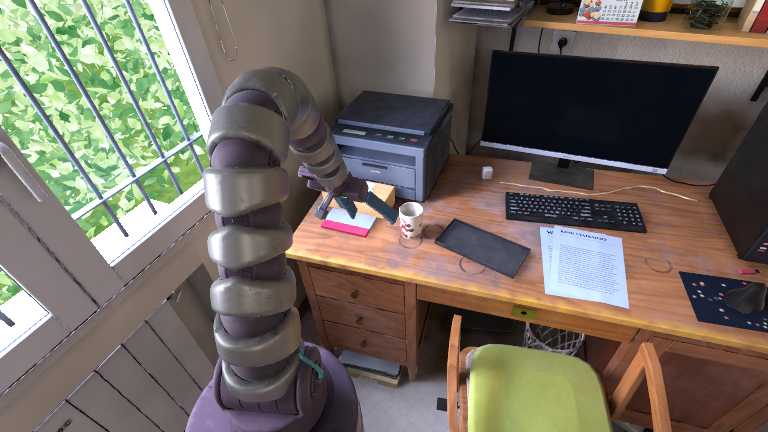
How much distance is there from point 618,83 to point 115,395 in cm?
186.1

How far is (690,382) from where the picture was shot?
1197 millimetres

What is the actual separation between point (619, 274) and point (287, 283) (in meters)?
1.066

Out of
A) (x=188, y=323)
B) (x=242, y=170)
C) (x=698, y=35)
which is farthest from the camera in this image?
(x=188, y=323)

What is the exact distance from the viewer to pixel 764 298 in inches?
41.22

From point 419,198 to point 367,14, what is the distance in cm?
77.5

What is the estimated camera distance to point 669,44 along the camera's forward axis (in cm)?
141.4

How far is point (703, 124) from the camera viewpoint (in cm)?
150.7

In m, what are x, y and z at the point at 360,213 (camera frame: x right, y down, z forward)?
(-0.089, -0.009, 1.451)

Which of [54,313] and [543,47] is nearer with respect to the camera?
[54,313]

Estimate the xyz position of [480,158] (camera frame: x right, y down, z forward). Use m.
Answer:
(0.424, -0.253, 1.689)

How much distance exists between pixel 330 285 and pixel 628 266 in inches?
38.90

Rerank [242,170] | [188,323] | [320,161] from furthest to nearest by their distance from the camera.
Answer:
[188,323], [320,161], [242,170]

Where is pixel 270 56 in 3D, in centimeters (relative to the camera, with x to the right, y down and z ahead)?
(-41.2, -57.9, 139.3)

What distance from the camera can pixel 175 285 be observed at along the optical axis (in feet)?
4.004

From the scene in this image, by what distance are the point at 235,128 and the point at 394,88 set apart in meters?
1.303

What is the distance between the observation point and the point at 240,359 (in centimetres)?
51.3

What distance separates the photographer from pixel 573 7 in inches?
55.05

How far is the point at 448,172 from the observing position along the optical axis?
5.322ft

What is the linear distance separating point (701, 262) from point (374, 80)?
4.505 feet

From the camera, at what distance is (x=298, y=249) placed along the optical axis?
132.6 centimetres

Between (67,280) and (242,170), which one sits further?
(67,280)

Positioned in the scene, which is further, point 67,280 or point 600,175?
point 600,175
